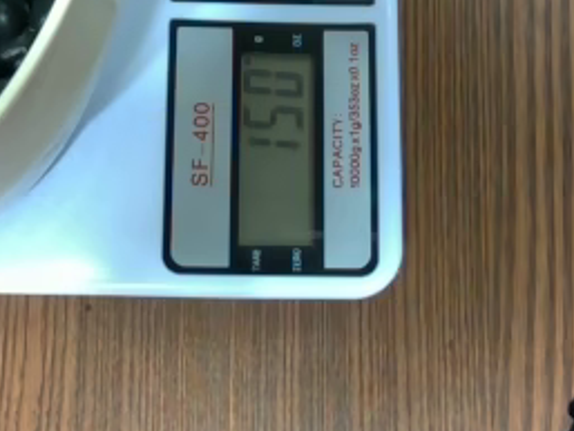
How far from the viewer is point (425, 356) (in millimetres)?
204

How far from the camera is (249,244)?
189mm

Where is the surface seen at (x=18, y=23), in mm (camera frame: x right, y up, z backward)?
(-60, 43, -157)

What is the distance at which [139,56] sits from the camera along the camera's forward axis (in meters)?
0.191

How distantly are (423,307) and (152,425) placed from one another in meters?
0.082

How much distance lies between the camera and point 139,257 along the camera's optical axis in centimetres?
18.7

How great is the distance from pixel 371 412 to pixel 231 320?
0.151 feet

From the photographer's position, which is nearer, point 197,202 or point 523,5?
point 197,202

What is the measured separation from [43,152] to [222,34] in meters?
0.069

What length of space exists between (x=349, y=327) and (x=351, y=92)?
6.5 cm

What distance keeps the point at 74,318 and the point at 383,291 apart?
0.290ft

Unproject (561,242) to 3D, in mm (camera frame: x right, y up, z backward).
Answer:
(76, -7, -205)

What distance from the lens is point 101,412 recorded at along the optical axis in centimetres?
20.6

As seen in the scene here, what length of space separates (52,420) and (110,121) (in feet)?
0.286

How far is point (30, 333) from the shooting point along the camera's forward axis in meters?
0.209

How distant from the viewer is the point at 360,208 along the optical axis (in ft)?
0.628

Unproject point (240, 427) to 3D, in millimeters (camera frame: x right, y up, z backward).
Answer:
(-13, -59, -205)

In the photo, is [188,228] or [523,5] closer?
[188,228]

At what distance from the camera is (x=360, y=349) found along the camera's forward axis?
0.205 m

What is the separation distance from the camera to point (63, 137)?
0.515 feet
